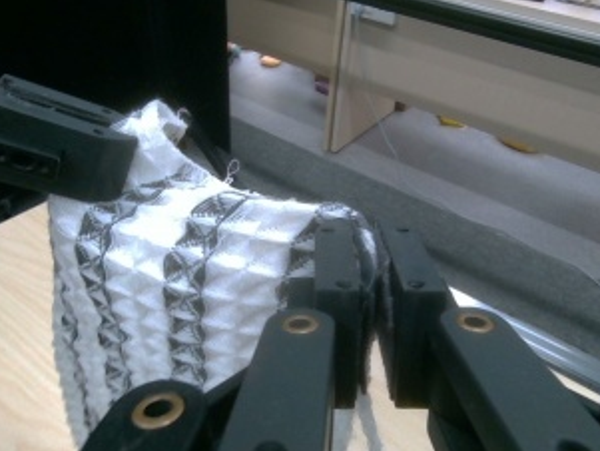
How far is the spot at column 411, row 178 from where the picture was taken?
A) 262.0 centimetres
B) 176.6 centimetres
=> B)
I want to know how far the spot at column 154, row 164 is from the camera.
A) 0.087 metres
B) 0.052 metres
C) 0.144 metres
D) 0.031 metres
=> C)
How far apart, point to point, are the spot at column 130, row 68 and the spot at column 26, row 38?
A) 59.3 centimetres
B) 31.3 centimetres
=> B)
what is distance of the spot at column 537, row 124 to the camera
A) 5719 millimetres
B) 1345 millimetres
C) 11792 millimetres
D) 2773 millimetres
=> B)
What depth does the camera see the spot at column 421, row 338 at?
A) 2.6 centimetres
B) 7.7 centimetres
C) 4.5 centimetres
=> B)
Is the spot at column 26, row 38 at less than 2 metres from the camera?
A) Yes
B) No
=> A)
